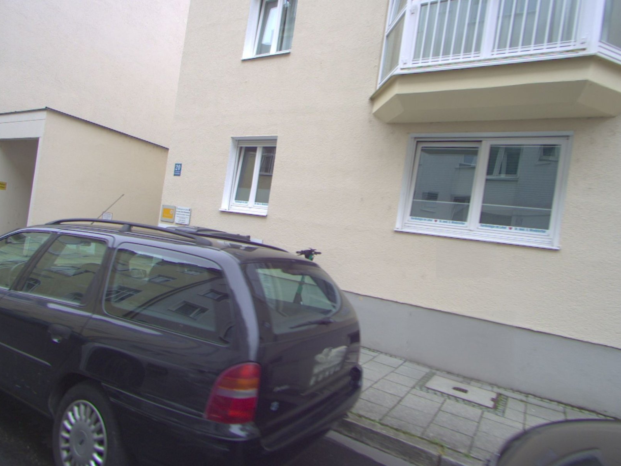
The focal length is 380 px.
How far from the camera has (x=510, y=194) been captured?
5012 mm

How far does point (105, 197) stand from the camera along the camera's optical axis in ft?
40.7

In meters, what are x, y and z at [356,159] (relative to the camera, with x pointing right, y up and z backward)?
(0.71, 1.09, -5.89)

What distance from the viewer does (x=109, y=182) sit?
12509mm

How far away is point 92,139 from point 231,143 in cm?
725

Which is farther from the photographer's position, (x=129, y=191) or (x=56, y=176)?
(x=129, y=191)

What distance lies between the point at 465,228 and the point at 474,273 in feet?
2.06

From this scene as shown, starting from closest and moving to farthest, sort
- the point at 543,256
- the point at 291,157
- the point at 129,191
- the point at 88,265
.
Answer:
the point at 88,265 < the point at 543,256 < the point at 291,157 < the point at 129,191

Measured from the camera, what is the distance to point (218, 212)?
725cm

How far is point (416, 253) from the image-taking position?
210 inches

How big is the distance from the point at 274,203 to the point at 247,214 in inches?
23.6

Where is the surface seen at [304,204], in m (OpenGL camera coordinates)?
(-0.10, 0.45, -6.34)

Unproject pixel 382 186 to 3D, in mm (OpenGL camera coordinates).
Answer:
(1052, 658, -5651)

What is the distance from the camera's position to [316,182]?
6.22 m

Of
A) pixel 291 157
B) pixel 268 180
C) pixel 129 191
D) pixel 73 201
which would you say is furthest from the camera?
pixel 129 191

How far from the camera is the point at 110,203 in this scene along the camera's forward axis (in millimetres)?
12562

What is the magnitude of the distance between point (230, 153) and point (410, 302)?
4.21 meters

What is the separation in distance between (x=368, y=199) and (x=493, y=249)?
1.82m

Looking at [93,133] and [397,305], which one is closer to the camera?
[397,305]

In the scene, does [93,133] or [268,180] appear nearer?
[268,180]

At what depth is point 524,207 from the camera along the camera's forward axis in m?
4.92

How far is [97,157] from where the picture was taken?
39.8ft

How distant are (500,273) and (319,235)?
262 centimetres
